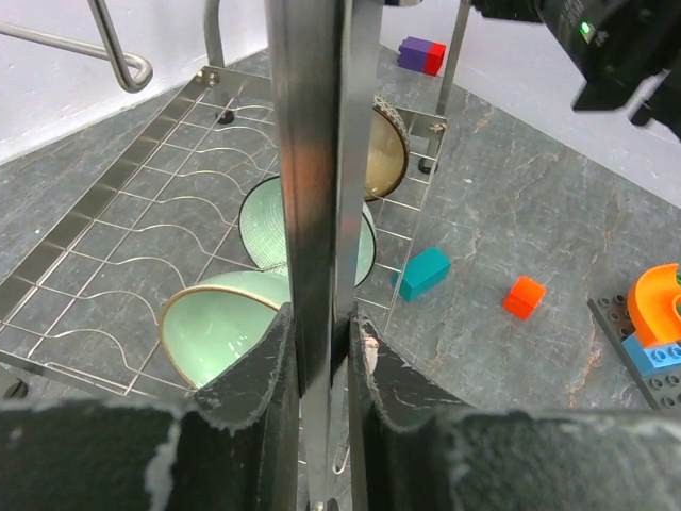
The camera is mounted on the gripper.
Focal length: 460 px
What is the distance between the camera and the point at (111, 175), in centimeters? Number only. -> 50.9
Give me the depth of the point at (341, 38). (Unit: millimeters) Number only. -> 66
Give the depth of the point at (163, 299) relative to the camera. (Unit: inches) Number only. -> 16.5
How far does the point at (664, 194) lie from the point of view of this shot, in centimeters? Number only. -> 55.5
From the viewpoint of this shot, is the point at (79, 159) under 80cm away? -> Yes.
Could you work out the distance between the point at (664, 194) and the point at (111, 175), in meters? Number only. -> 0.648
